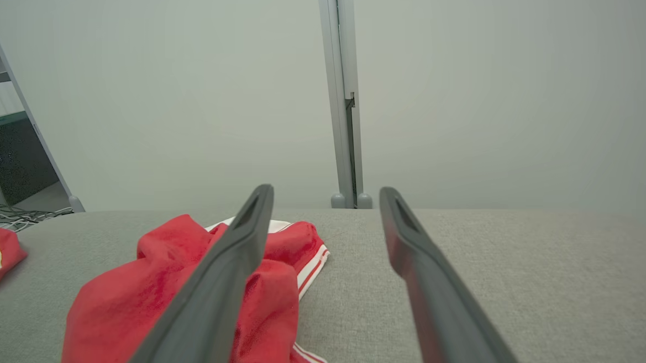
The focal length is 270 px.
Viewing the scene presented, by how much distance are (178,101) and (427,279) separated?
2.560ft

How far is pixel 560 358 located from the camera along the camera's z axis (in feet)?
0.588

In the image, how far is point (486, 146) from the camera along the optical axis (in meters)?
0.584

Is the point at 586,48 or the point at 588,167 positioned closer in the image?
the point at 586,48

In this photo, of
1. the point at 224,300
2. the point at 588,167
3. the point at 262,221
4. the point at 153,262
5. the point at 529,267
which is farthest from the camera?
the point at 588,167

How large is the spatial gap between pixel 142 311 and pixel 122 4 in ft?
2.495

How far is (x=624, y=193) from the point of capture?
55.6 cm

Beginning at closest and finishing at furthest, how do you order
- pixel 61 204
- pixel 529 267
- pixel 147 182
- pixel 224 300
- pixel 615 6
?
pixel 224 300
pixel 529 267
pixel 615 6
pixel 147 182
pixel 61 204

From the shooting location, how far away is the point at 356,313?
23.5 centimetres

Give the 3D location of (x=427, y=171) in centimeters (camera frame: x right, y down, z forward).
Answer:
(24.9, -2.5, 63.9)

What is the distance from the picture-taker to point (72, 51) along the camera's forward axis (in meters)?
0.695

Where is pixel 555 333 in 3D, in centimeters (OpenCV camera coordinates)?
(18.0, 11.8, 19.6)

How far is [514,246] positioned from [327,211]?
24.4cm

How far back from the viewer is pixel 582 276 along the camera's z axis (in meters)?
0.242

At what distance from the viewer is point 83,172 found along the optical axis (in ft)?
2.904

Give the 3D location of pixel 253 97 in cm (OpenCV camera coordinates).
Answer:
(-16.7, -20.3, 64.8)

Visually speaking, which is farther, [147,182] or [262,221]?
[147,182]

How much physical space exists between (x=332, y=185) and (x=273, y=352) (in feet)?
1.839

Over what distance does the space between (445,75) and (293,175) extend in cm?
42.6

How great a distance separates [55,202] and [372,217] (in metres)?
2.013

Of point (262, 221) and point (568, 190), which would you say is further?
point (568, 190)

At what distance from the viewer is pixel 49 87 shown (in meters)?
0.763

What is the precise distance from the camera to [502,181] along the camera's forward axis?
2.001 ft
